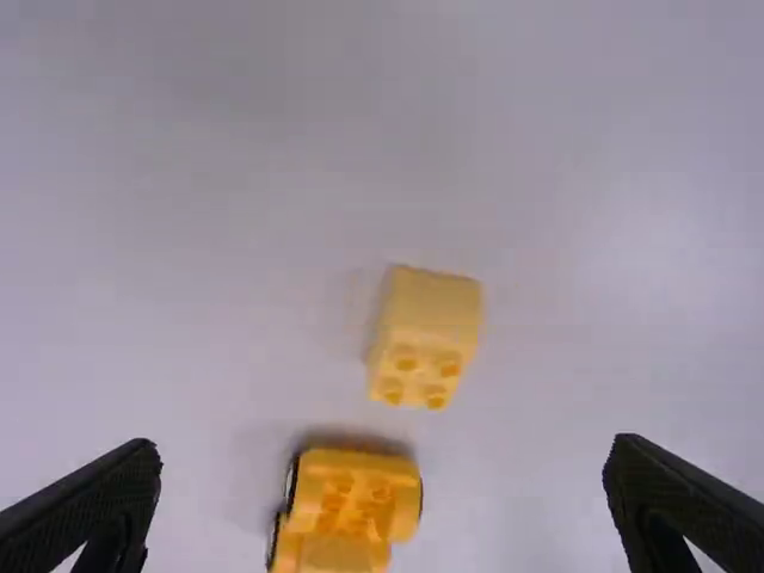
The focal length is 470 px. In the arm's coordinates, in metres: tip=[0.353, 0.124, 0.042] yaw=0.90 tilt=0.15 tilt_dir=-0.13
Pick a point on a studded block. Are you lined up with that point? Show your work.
Studded block: at (425, 336)
Where the gripper would land: (368, 265)
Error right in the picture ≈ 0.018 m
Error up in the picture ≈ -0.018 m
Picture right, in the arm's axes = (cos(yaw), sin(yaw)) = (cos(0.90), sin(0.90)) = (0.622, 0.783)
Picture up, in the arm's axes = (-sin(yaw), cos(yaw)) = (-0.783, 0.622)
Move = error right · picture right + error up · picture up = 0.018 · (0.622, 0.783) + (-0.018) · (-0.783, 0.622) = (0.025, 0.003) m
Goal = tip + move = (0.353, 0.124) + (0.025, 0.003) = (0.378, 0.127) m
Distance to move = √(0.025² + 0.003²) = 0.025 m
Lined up (within 0.02 m)? 0.025 ≥ 0.02, so no
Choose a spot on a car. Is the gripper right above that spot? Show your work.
Car: at (352, 496)
Where the gripper would land: (368, 265)
Error right in the picture ≈ -0.011 m
Error up in the picture ≈ -0.101 m
Picture right, in the arm's axes = (cos(yaw), sin(yaw)) = (cos(0.90), sin(0.90)) = (0.622, 0.783)
Picture up, in the arm's axes = (-sin(yaw), cos(yaw)) = (-0.783, 0.622)
Move = error right · picture right + error up · picture up = -0.011 · (0.622, 0.783) + (-0.101) · (-0.783, 0.622) = (0.072, -0.071) m
Goal = tip + move = (0.353, 0.124) + (0.072, -0.071) = (0.425, 0.053) m
Distance to move = √(0.072² + (-0.071)²) = 0.101 m
Lined up (within 0.02 m)? 0.101 ≥ 0.02, so no
